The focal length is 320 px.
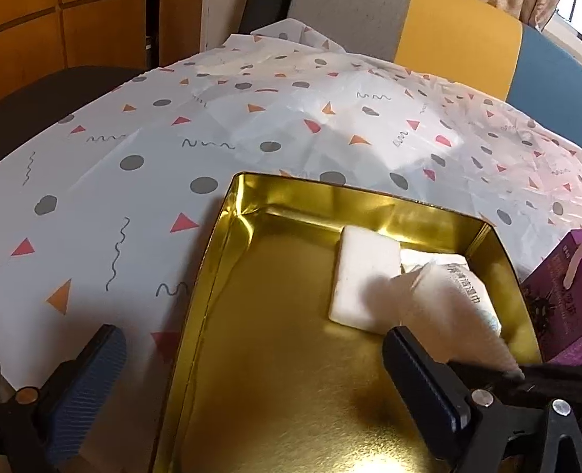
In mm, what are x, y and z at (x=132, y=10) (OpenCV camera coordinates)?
(-520, -791, 817)

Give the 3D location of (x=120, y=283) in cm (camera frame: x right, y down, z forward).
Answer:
(-14.0, 4.0, 24.1)

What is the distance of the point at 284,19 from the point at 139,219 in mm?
984

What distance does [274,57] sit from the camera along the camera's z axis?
2.410 feet

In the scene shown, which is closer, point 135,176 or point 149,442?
point 149,442

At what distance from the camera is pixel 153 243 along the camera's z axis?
27.7 centimetres

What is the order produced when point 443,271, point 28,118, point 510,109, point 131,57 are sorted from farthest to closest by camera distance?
point 131,57 → point 510,109 → point 28,118 → point 443,271

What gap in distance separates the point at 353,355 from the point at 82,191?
32.4 cm

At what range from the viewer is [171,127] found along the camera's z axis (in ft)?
1.35

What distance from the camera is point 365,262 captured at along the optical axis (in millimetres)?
268

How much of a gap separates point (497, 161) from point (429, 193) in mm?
331

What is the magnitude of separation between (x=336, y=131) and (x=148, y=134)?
0.883ft

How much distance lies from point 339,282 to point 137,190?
23.2cm

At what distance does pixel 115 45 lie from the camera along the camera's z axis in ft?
2.72

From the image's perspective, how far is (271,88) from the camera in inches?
20.17

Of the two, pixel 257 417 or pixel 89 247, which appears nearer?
pixel 257 417

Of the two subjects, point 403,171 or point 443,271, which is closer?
point 443,271

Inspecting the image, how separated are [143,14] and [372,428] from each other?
4.243 feet

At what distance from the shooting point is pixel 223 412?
18.7 cm

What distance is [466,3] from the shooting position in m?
0.70

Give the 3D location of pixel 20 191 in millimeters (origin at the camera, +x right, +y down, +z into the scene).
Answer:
(-322, -54, 286)

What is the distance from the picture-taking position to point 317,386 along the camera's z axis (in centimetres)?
21.2

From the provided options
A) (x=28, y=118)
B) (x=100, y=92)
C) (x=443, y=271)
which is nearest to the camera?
(x=443, y=271)
